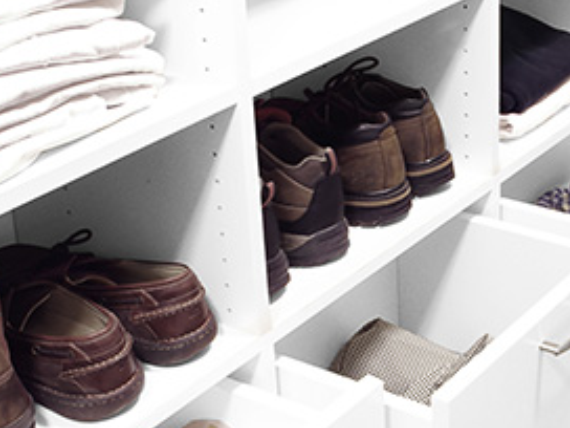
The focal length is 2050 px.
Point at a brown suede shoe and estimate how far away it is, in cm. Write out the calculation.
Pixel: (122, 292)
Endpoints: (3, 246), (214, 332)
Span in the image = √((214 - 3)² + (332 - 246)²) = 228 px
Physical span ≈ 23.5 cm
Distance = focal length · physical span / span in the image = 2050 · 23.5 / 228 = 211.3 cm
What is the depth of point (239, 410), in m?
2.165
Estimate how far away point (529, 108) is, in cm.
261.3
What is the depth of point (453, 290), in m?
2.617
